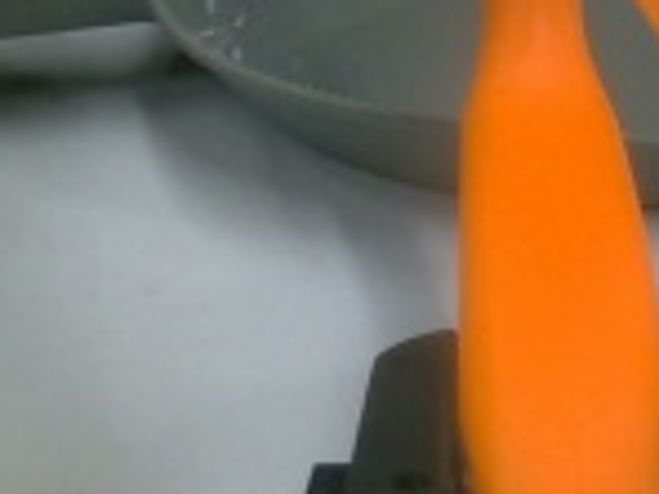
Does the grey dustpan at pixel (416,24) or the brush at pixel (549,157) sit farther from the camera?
grey dustpan
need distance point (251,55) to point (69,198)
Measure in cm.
6.9
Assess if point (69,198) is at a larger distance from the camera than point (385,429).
Yep
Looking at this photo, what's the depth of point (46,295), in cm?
22.0
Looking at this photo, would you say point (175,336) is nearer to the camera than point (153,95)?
Yep
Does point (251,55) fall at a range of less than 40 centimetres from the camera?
Yep
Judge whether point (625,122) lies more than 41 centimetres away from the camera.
Nope
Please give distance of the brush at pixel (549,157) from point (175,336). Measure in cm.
11.8
